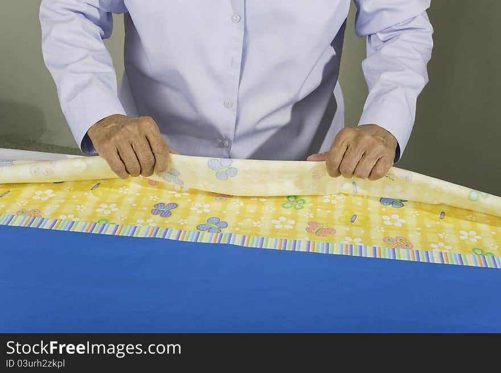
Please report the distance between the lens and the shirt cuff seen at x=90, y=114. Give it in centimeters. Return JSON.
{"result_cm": 126.5}
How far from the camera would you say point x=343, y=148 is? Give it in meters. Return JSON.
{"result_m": 1.202}
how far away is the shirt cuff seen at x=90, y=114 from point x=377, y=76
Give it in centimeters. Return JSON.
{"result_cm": 42.9}
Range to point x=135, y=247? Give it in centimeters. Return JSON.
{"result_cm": 115.9}
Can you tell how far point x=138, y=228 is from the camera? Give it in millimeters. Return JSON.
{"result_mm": 1195}
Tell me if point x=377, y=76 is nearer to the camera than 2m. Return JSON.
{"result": true}
